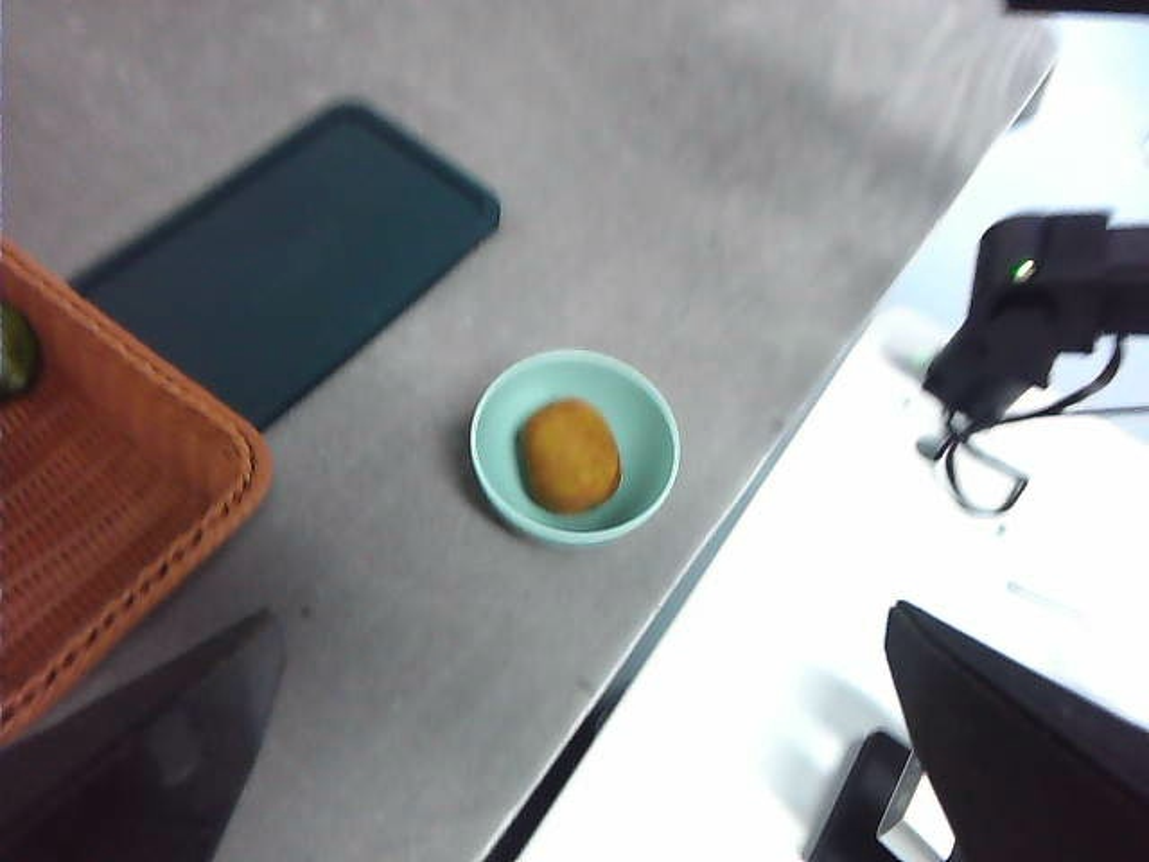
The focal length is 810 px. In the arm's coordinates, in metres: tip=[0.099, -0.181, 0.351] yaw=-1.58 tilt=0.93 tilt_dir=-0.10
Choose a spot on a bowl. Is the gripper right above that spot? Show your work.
Bowl: pixel (557, 376)
Going straight down, the gripper lands at: (510, 851)
Error right in the image ≈ 0.014 m
Error up in the image ≈ 0.252 m
Image right, in the arm's axes = (cos(yaw), sin(yaw)) = (cos(-1.58), sin(-1.58)) = (-0.009, -1.000)
Image up, in the arm's axes = (-sin(yaw), cos(yaw)) = (1.000, -0.009)
Move = error right * image right + error up * image up = 0.014 * (-0.009, -1.000) + 0.252 * (1.000, -0.009) = (0.252, -0.016) m
Goal = tip + move = (0.099, -0.181) + (0.252, -0.016) = (0.351, -0.197) m
Length of the move = sqrt(0.252^2 + (-0.016)^2) = 0.253 m
Lined up (within 0.02 m)? 0.253 >= 0.02, so no
